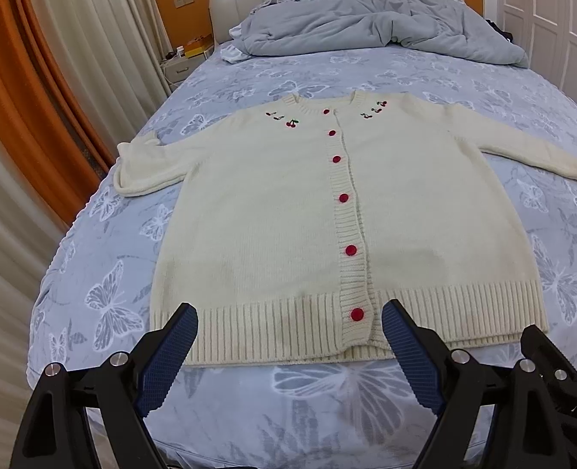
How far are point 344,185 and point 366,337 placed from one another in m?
0.204

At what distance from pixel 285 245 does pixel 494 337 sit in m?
0.263

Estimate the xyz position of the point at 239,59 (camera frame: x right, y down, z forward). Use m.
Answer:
(-0.204, -0.730, 0.922)

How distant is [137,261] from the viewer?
0.347 metres

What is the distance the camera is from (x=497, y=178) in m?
0.308

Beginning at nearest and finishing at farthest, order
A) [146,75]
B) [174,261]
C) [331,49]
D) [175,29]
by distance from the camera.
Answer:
[174,261]
[331,49]
[146,75]
[175,29]

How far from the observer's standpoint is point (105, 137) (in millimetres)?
1138

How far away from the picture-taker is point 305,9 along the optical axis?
97.8 cm

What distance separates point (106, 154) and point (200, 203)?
1.129 m

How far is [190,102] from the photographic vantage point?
2.342ft

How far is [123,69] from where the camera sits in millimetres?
1188

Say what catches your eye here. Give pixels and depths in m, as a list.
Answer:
- blue butterfly-print sheet (373, 401): 0.199 m

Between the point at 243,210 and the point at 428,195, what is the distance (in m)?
0.253

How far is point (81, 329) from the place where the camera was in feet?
0.942

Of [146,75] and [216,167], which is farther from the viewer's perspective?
[146,75]

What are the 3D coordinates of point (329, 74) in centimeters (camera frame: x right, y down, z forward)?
(12.4, -47.9, 68.2)

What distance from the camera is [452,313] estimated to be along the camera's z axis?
0.223 meters

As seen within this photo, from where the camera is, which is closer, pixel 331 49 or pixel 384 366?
pixel 384 366
